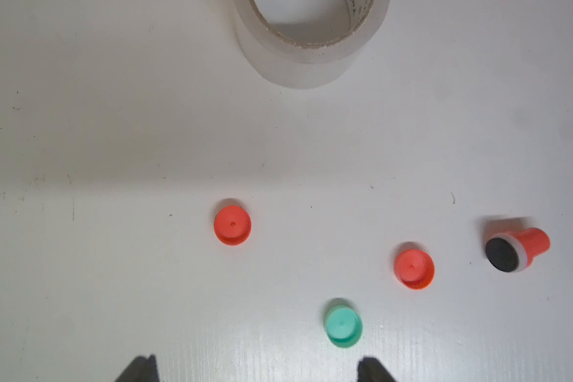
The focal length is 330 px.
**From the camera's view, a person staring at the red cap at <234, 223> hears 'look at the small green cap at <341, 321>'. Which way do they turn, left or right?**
right

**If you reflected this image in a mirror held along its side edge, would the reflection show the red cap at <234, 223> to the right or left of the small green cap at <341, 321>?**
right

